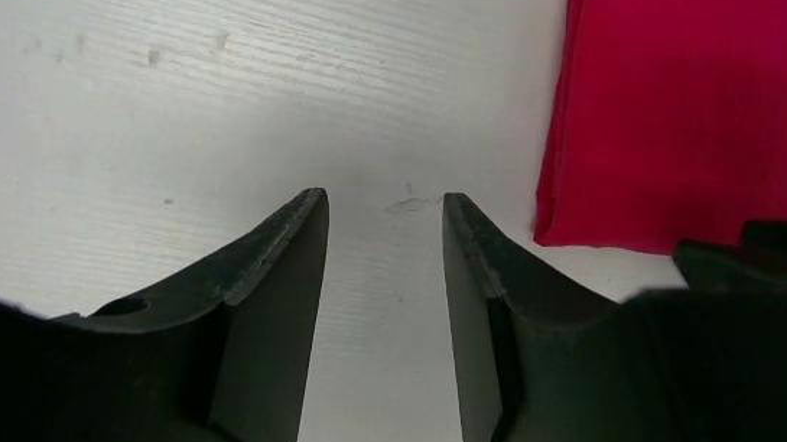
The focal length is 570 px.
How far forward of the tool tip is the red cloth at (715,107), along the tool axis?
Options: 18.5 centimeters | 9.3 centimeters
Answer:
9.3 centimeters
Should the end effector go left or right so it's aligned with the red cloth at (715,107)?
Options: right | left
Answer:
right
